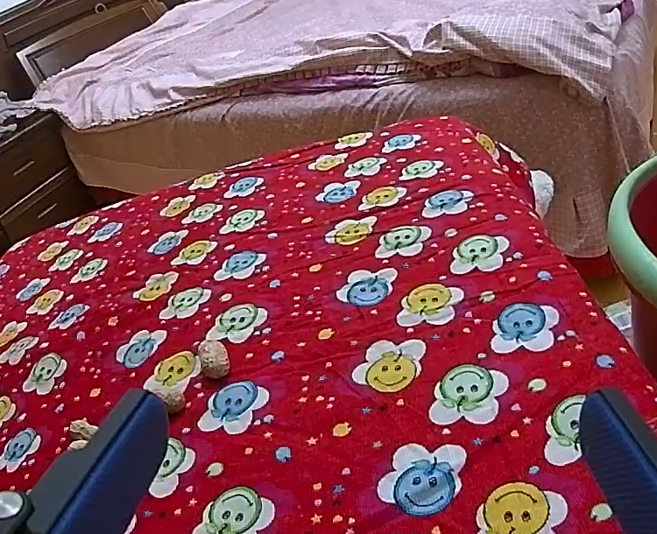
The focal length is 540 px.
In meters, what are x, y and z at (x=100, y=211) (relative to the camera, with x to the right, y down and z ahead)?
(-0.272, -0.063, 0.599)

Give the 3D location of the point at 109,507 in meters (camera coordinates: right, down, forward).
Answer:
(-0.041, 0.044, 0.086)

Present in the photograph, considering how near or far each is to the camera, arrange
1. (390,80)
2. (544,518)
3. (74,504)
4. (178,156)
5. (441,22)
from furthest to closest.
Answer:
(178,156)
(390,80)
(441,22)
(544,518)
(74,504)

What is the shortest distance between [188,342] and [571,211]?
2.668ft

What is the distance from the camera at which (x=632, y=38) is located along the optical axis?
3.395ft

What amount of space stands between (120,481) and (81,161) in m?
2.03

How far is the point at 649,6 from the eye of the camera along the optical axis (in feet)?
5.10

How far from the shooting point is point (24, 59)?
74.62 inches

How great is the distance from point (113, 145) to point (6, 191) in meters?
0.49

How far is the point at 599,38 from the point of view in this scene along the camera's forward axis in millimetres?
832

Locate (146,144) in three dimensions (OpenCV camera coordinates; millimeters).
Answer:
(-566, -371, 1571)

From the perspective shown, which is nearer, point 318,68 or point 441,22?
point 441,22

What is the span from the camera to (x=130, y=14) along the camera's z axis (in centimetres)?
228.0

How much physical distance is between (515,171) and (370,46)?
64.4cm

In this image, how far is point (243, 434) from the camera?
0.27m

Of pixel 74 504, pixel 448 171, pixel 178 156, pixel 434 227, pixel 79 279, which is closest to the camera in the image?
pixel 74 504

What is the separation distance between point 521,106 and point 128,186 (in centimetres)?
137.1

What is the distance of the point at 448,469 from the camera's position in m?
0.21

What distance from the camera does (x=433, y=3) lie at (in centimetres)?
141.2

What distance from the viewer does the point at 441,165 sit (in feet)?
1.48

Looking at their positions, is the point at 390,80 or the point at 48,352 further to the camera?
the point at 390,80

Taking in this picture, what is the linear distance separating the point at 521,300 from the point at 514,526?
138 mm

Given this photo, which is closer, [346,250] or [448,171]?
[346,250]
